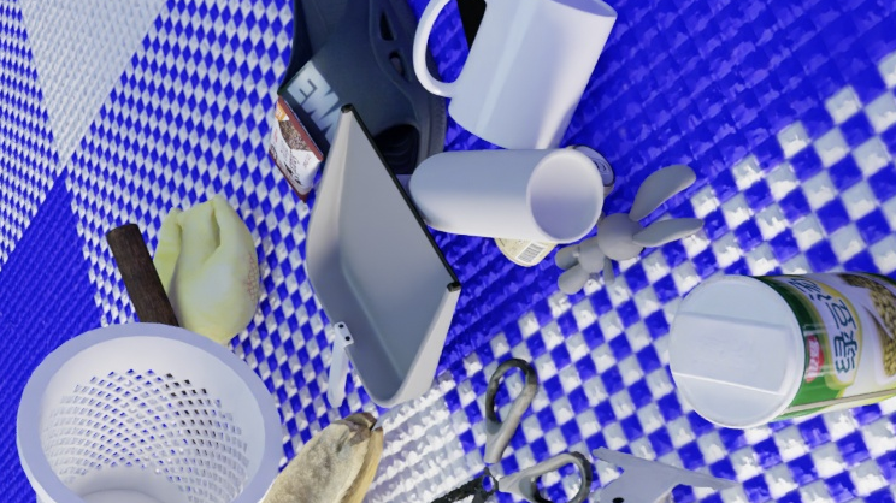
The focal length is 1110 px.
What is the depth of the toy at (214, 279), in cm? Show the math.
Edge pixels: (217, 195), (217, 342)
Actual span: about 13.6 cm
Apparent span = 342 - 195 = 147 px
Distance = focal length * actual span / apparent span = 1110 * 13.6 / 147 = 102.7 cm
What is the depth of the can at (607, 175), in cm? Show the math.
Edge pixels: (603, 155), (512, 263)
Actual span: about 8.8 cm
Apparent span = sqrt((603 - 512)^2 + (263 - 155)^2) = 141 px
Distance = focal length * actual span / apparent span = 1110 * 8.8 / 141 = 69.3 cm
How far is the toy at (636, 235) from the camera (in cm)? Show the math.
Edge pixels: (558, 251), (691, 184)
Actual span: about 8.8 cm
Apparent span = sqrt((691 - 558)^2 + (251 - 184)^2) = 149 px
Distance = focal length * actual span / apparent span = 1110 * 8.8 / 149 = 65.6 cm
